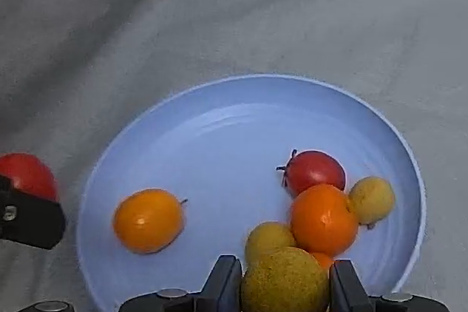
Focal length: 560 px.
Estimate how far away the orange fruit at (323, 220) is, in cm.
28.4
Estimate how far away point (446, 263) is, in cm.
28.2
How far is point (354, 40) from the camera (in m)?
0.405
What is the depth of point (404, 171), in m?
0.298
